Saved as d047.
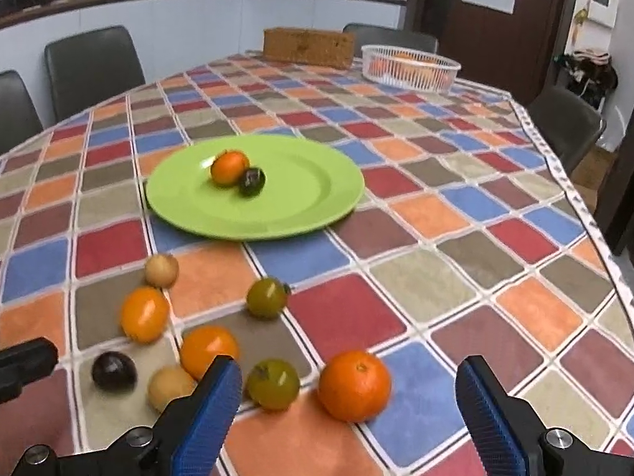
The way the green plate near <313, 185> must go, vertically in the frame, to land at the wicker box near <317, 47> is up.
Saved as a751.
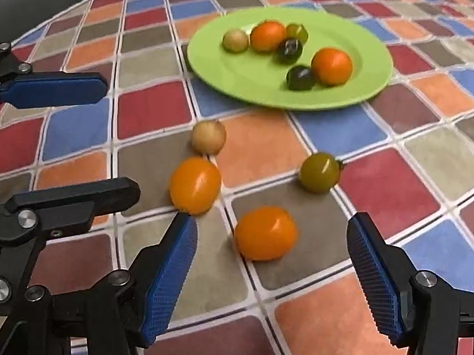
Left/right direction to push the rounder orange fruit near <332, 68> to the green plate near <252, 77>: left.
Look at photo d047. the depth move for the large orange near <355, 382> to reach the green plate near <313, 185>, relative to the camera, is farther
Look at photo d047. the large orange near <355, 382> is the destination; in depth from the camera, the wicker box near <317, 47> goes closer
